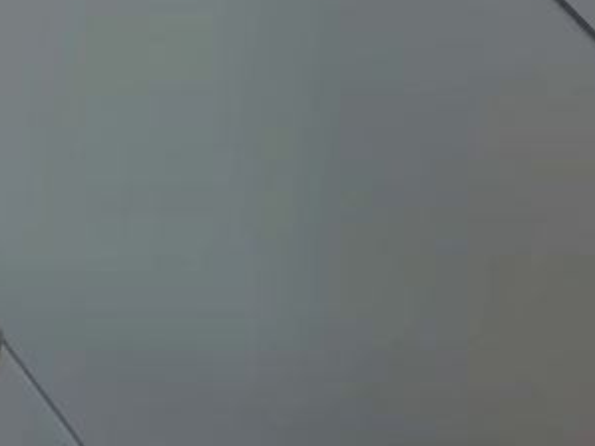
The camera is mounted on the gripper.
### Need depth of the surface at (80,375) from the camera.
It's about 0.741 m away.

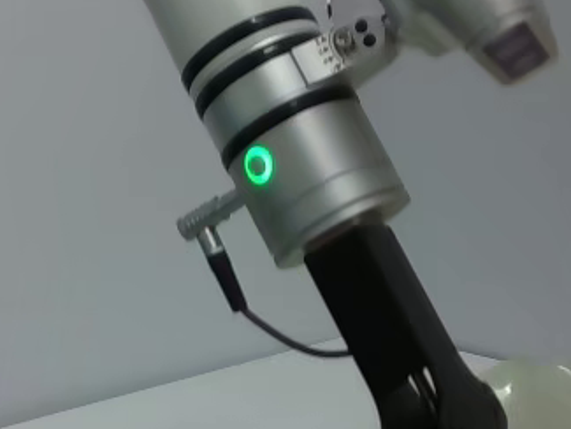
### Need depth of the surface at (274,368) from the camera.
It's about 1.008 m away.

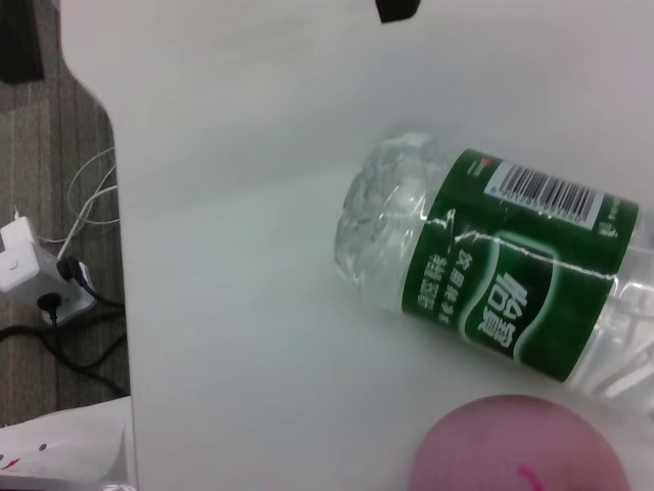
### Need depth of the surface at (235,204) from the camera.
It's about 0.270 m away.

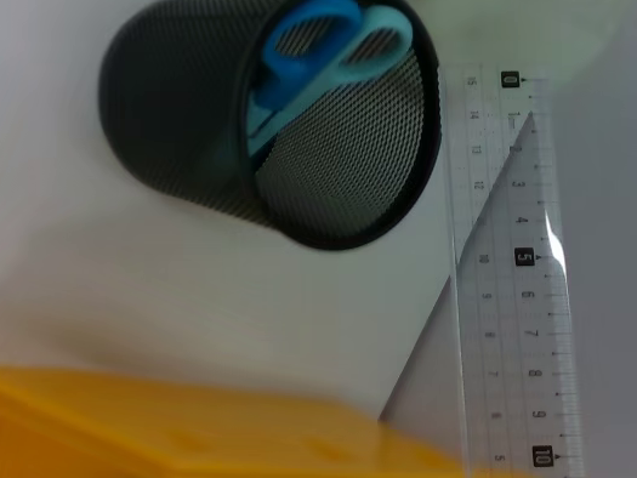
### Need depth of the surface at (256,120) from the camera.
It's about 0.245 m away.

